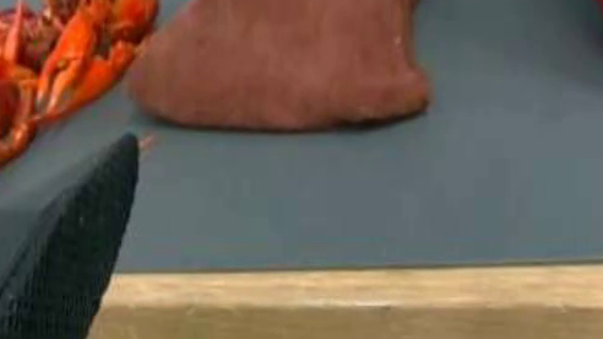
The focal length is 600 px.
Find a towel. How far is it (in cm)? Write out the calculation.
Location: (286, 37)
Opposite edges: (143, 44), (413, 24)
Apparent span = sqrt((413 - 143)^2 + (44 - 24)^2) = 271 px
Physical span ≈ 15.4 cm
Depth = focal length * physical span / apparent span = 600 * 15.4 / 271 = 34.1 cm
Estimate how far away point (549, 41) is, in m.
0.32
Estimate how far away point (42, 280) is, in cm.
8.0
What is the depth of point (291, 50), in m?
0.33
